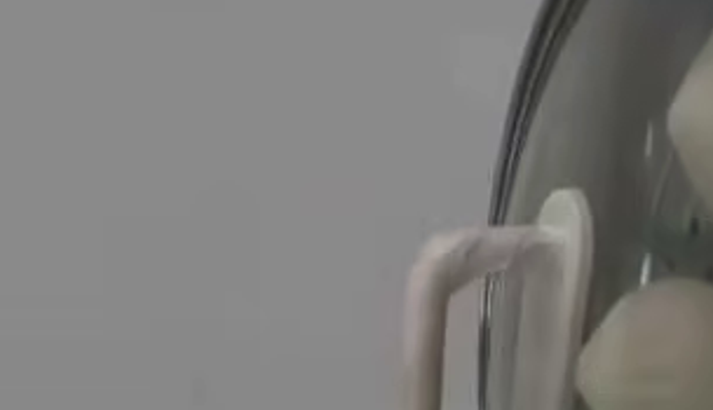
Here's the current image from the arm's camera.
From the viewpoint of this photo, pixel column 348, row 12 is 51.9 cm away.
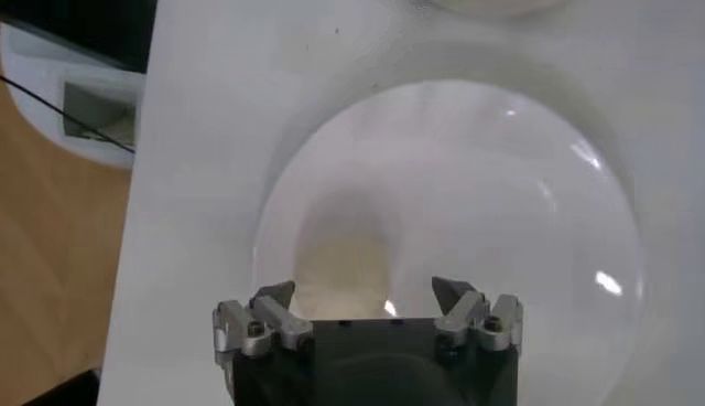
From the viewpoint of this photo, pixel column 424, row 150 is 30.8 cm away.
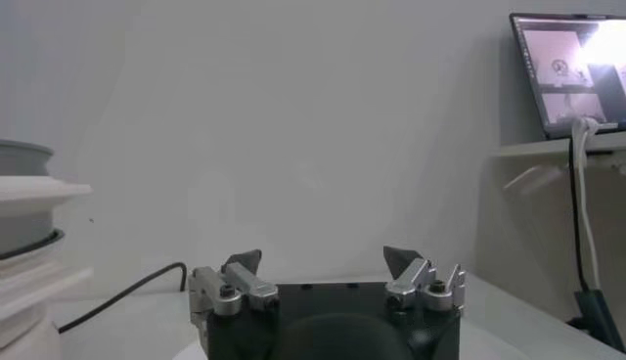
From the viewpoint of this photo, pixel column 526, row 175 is 52.1 cm away.
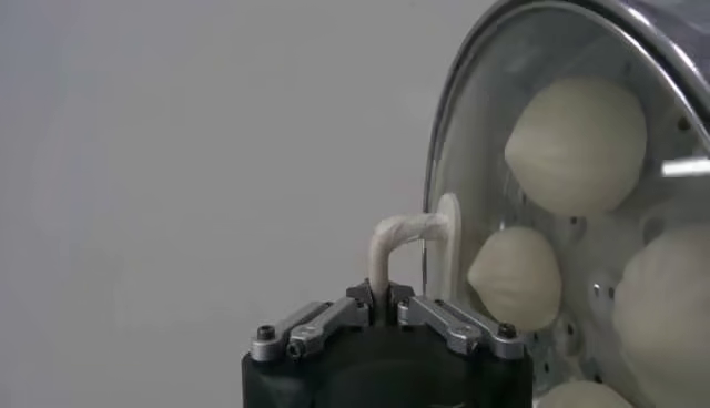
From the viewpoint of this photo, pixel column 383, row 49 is 48.7 cm away.
